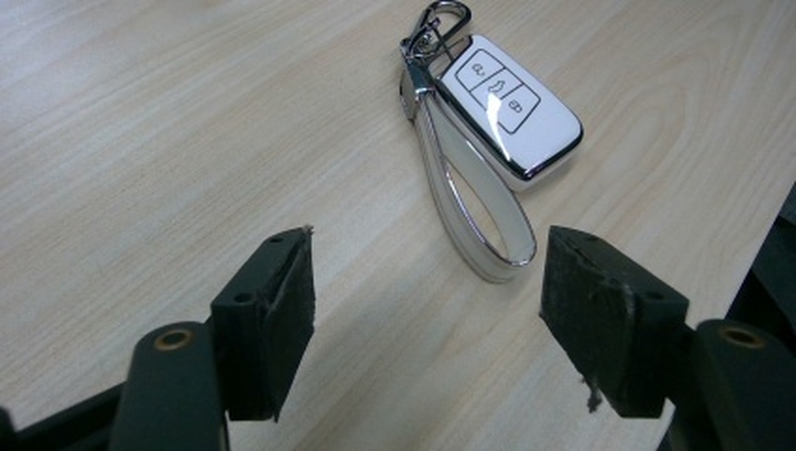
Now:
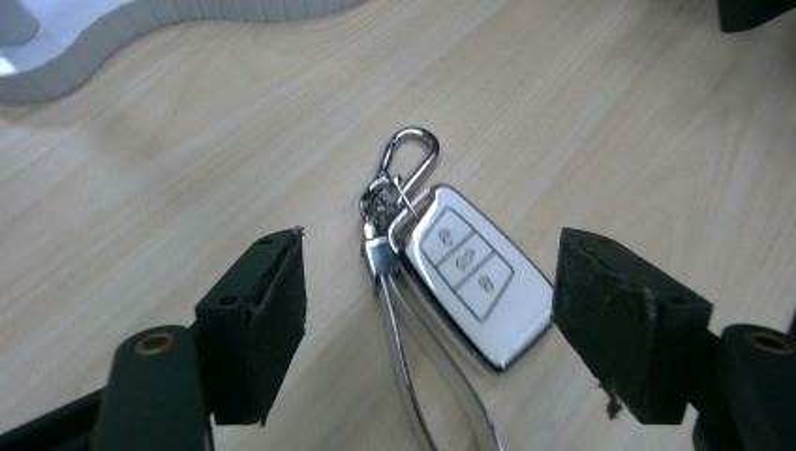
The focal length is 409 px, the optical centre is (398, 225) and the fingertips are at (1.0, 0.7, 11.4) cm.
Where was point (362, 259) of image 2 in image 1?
[400, 97]
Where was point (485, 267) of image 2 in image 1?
[515, 94]
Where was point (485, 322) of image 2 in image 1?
[514, 134]
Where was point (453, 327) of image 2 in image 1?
[483, 139]
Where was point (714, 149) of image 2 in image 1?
[727, 40]
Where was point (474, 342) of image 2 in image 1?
[502, 152]
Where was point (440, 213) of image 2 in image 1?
[473, 52]
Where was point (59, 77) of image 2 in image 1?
out of view
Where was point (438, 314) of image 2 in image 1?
[469, 127]
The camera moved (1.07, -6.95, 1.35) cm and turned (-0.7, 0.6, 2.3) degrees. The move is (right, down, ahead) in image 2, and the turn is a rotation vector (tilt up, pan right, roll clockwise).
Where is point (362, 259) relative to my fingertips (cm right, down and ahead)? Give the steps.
Same point in image 1: (400, 97)
Lens distortion: small
With the camera's turn undone = (400, 97) rotated by (0.7, -0.6, -2.3) degrees = (390, 92)
Parallax in y = 92 - 259 = -167 px
Pixels from centre = 92 - 225 = -133 px
Depth = (focal length × move down - pixels from centre × move ahead) / parallax = (409 × (-6.95) - (-133) × 1.35) / (-167) = (-2842.55 - (-179.55)) / (-167) = -2663 / (-167) = 15.9 cm
Right of the camera = (x - centre x) × depth / focal length = (362 - 398) × 15.9 / 409 = -1.4 cm
Down from the camera = (y - centre y) × depth / focal length = (259 - 225) × 15.9 / 409 = 1.3 cm
Offset = (right, down, depth) - fingertips = (-1.4, 1.3, 15.9) - (1.0, 0.7, 11.4) = (-2.4, 0.6, 4.5) cm
Between the fingers? no
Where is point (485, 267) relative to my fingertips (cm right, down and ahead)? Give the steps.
Same point in image 1: (515, 94)
Lens distortion: small
With the camera's turn undone = (515, 94) rotated by (0.7, -0.6, -2.3) degrees = (505, 84)
Parallax in y = 84 - 267 = -183 px
Pixels from centre = 84 - 225 = -141 px
Depth = (focal length × move down - pixels from centre × move ahead) / parallax = (409 × (-6.95) - (-141) × 1.35) / (-183) = (-2842.55 - (-190.35)) / (-183) = -2652.2 / (-183) = 14.5 cm
Right of the camera = (x - centre x) × depth / focal length = (485 - 398) × 14.5 / 409 = 3.1 cm
Down from the camera = (y - centre y) × depth / focal length = (267 - 225) × 14.5 / 409 = 1.5 cm
Offset = (right, down, depth) - fingertips = (3.1, 1.5, 14.5) - (1.0, 0.7, 11.4) = (2.1, 0.8, 3.1) cm
Between the fingers? no
